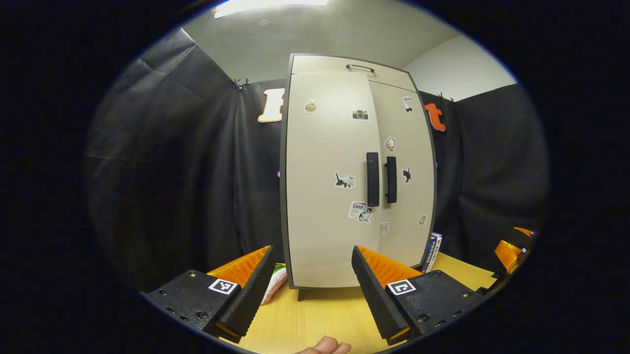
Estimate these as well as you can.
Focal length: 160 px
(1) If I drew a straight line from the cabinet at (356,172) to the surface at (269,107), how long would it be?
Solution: Roughly 79.9 cm.
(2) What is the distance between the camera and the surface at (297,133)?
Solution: Roughly 37.6 cm.
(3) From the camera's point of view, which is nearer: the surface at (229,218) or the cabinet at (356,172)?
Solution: The cabinet at (356,172).
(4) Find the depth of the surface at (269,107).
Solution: Roughly 87.3 cm.
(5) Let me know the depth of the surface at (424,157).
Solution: Roughly 42.4 cm.
